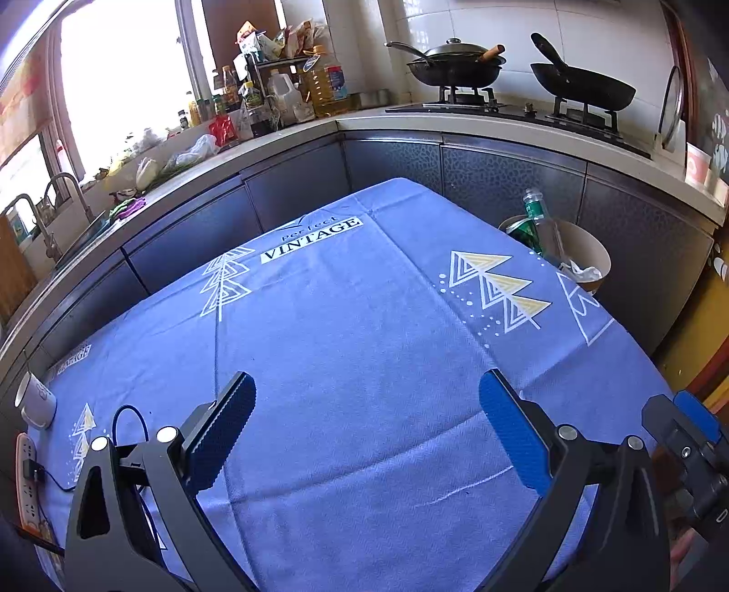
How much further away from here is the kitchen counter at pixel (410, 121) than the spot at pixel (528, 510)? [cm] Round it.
49
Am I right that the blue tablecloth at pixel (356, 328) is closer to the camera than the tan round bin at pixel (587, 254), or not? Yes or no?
yes
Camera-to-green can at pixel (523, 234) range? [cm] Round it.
40
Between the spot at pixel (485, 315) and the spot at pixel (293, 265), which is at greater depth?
spot at pixel (293, 265)
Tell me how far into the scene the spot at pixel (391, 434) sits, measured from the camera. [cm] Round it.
21
